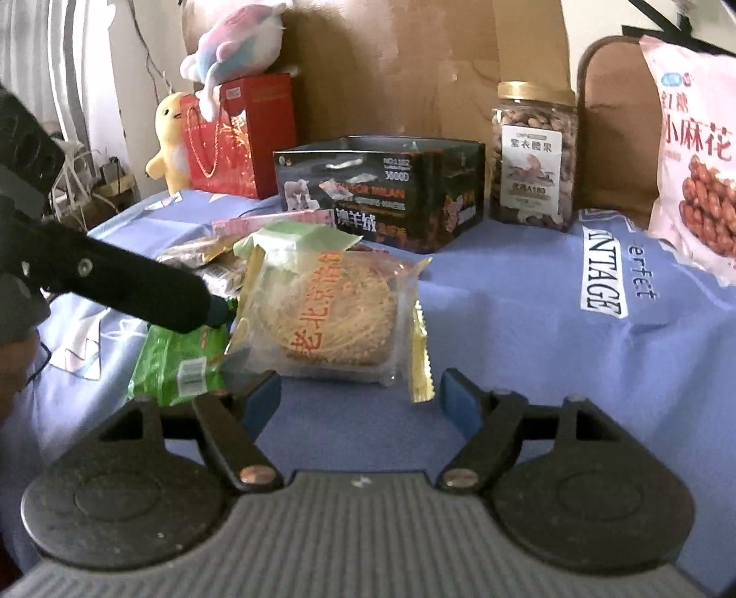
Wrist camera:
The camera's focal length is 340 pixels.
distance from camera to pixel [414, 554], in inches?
Along the camera's viewing axis, pixel [414, 554] is 1.5in out.

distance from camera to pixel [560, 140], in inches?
Along the camera's viewing axis, pixel [560, 140] is 10.5in out.

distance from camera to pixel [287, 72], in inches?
Along the camera's viewing axis, pixel [287, 72] is 19.4in out.

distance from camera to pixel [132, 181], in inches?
Along the camera's viewing axis, pixel [132, 181] is 27.7in out.

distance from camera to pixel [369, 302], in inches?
Along the camera's viewing axis, pixel [369, 302] is 6.7in out.

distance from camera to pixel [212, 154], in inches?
Along the camera's viewing axis, pixel [212, 154] is 20.2in out.

